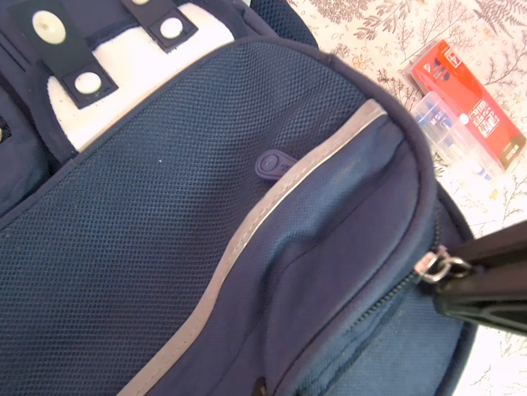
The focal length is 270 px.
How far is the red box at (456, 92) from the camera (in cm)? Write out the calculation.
Actual span ≈ 17.0 cm
Edge pixels: (423, 53), (513, 160)
Apparent span = √((513 − 423)² + (160 − 53)²) = 140 px
Depth = focal length × actual span ÷ apparent span = 270 × 17.0 ÷ 140 = 32.8 cm
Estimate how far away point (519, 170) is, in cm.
34.7
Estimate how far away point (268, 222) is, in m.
0.102
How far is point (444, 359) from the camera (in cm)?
9.7
